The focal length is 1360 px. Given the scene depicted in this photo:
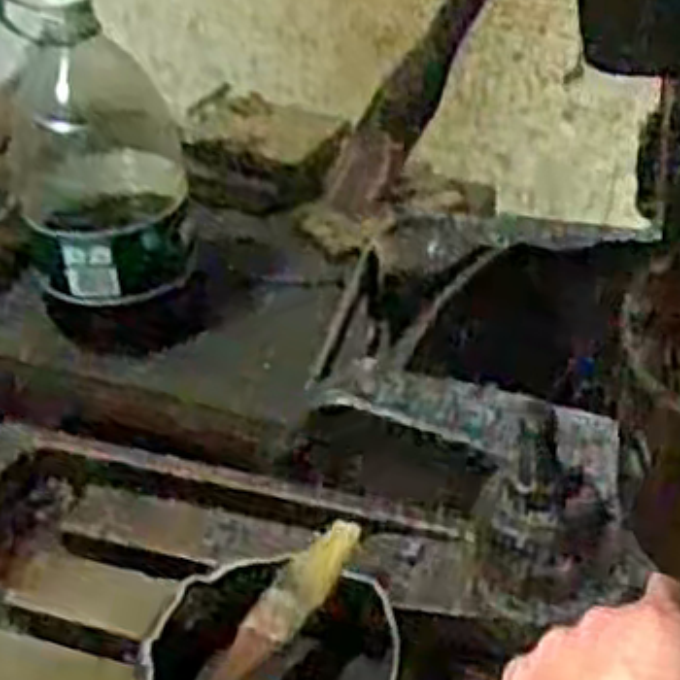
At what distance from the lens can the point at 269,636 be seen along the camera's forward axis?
1.655ft

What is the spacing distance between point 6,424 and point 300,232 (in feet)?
3.22

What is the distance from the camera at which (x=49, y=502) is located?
0.71 meters

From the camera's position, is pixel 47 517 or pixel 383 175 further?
pixel 383 175

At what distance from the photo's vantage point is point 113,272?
1466mm

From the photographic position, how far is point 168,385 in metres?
1.57

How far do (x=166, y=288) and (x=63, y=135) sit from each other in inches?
8.53

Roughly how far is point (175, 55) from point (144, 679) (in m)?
1.62

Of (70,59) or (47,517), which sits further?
(70,59)

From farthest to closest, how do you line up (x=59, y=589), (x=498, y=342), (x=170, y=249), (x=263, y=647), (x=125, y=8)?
(x=125, y=8), (x=170, y=249), (x=498, y=342), (x=59, y=589), (x=263, y=647)

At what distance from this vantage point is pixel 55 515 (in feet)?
2.33

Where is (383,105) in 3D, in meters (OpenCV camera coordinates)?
(0.054, -0.285, 1.698)

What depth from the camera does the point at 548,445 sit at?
0.49 meters

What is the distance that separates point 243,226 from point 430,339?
88.9cm

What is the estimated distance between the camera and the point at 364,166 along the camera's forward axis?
5.544ft

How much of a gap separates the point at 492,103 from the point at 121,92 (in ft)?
1.96

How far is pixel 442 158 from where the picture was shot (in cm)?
184.6

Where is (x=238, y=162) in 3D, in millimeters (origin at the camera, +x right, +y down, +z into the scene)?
(-117, -203, 1592)

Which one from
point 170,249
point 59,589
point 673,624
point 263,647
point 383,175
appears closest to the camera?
point 673,624

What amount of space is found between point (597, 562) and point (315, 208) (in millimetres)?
1207

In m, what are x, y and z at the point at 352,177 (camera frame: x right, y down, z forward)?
(0.016, -0.197, 1.688)

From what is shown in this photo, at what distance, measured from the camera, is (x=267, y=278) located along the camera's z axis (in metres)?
1.66

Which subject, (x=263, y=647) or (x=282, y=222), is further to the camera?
(x=282, y=222)
